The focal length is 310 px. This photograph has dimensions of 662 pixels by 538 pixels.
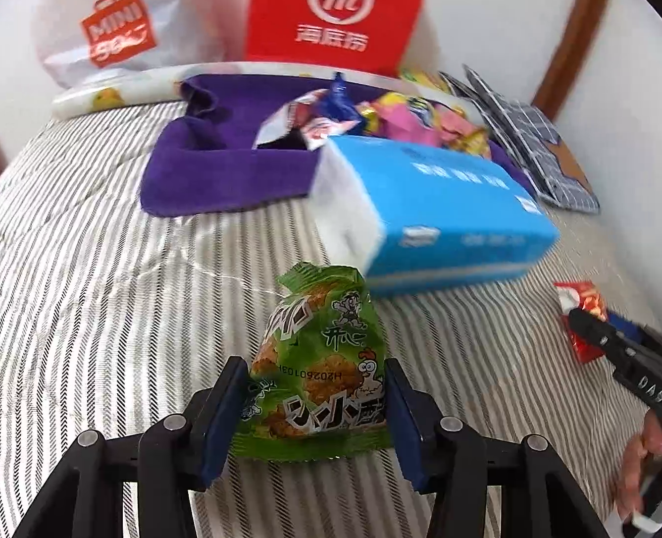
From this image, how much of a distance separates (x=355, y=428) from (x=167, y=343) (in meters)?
0.093

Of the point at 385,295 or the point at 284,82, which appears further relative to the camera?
the point at 284,82

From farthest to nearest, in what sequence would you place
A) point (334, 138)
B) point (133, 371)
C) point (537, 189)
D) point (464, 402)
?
point (537, 189) → point (334, 138) → point (464, 402) → point (133, 371)

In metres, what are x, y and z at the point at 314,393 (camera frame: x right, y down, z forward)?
(-0.005, 0.041, 0.095)

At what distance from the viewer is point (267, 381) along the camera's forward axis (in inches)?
3.83

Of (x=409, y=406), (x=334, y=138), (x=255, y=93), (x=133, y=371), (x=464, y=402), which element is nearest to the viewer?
(x=409, y=406)

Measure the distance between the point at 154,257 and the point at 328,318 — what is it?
0.115m

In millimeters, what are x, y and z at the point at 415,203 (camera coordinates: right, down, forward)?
(39, -31, 135)

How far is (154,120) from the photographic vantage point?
26.3cm

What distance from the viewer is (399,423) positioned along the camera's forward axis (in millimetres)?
80

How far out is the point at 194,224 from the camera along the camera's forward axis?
0.580 ft

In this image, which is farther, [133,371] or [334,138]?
[334,138]

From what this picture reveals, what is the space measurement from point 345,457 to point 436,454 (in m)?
0.061

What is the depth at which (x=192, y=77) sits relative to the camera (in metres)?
0.261

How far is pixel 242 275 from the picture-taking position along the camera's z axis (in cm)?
16.0

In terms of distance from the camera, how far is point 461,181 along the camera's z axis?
0.162 m

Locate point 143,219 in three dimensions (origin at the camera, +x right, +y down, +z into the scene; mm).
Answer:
(-122, -34, 170)

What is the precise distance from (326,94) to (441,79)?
42.8cm

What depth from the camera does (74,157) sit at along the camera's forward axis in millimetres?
204

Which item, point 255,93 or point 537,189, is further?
point 537,189

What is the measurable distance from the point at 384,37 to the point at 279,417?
1.535 ft

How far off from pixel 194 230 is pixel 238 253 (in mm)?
35

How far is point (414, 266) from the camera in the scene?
148 millimetres
